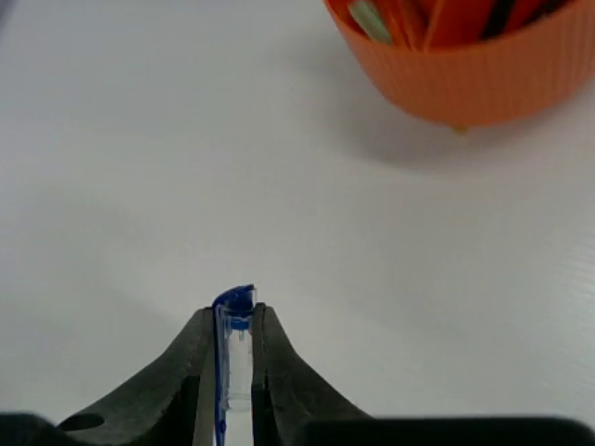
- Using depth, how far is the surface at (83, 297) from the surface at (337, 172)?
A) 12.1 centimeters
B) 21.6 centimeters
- B)
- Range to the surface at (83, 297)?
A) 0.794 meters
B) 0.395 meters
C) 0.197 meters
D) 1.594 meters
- B)
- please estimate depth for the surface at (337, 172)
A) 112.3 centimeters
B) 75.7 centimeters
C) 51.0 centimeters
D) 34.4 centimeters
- D)
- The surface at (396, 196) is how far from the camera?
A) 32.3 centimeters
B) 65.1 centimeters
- A)
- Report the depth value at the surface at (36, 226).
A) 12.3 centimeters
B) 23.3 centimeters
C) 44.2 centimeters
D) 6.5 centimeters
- C)
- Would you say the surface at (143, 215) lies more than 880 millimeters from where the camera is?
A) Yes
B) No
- B)
